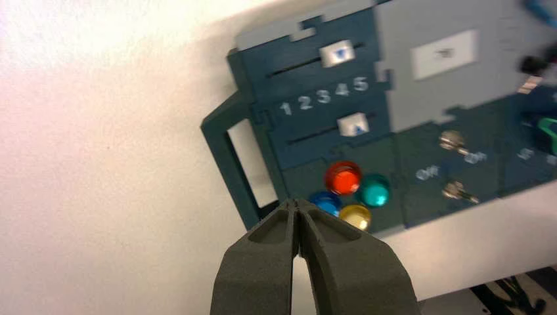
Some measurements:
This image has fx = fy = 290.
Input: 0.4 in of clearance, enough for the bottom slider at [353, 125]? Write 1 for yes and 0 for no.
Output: 0
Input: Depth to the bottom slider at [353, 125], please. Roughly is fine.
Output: The camera sees the bottom slider at [353, 125] at a depth of 9 in.
